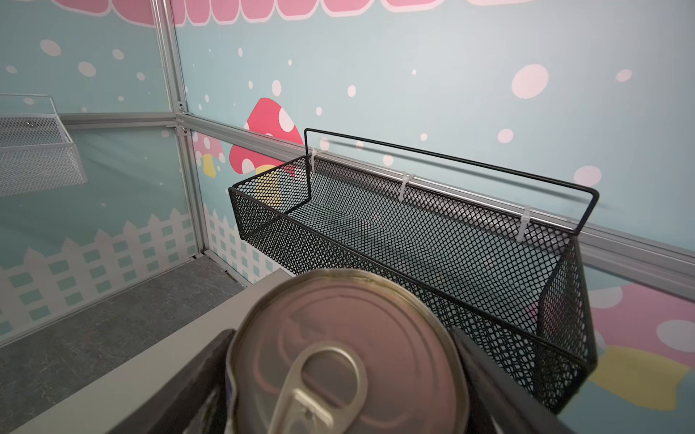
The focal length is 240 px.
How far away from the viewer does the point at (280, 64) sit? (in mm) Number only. 464
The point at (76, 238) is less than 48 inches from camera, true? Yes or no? yes
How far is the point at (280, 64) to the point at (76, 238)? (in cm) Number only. 67.3
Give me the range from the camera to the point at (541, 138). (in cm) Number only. 26.3
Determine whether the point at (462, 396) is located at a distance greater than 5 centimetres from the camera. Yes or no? yes
